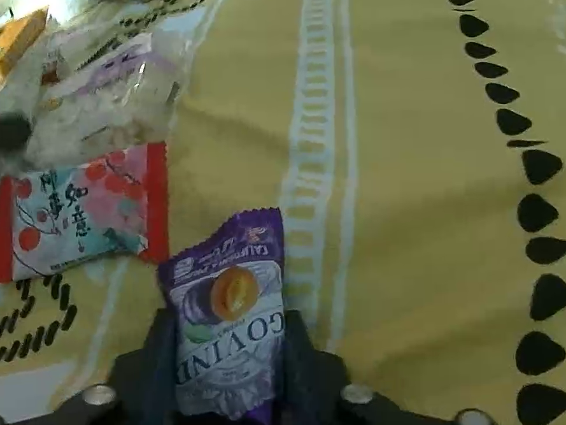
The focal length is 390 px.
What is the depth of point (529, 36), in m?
0.153
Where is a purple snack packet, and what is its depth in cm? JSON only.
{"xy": [221, 286], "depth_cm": 11.5}
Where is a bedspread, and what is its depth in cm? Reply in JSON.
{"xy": [483, 108], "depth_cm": 13.9}
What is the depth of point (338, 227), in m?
0.130
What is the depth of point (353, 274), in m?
0.120
